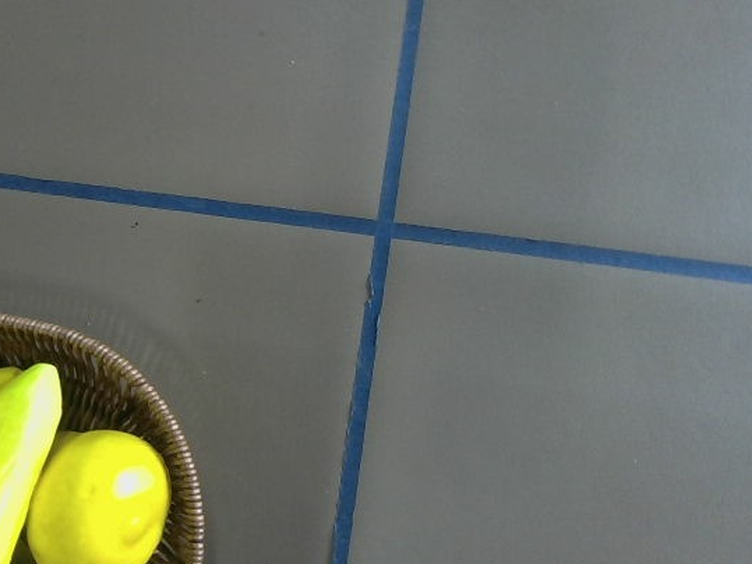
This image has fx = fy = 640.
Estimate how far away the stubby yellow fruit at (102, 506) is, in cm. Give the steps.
Real size ≈ 6.8 cm
Opposite edges: (29, 506), (168, 506)
Size in pixels = 168 - 29 = 139 px
Depth = focal length · real size / size in pixels = 640 · 6.8 / 139 = 31.3 cm
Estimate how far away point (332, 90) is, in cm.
41.4
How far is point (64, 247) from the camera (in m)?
0.42
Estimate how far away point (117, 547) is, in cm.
32.4
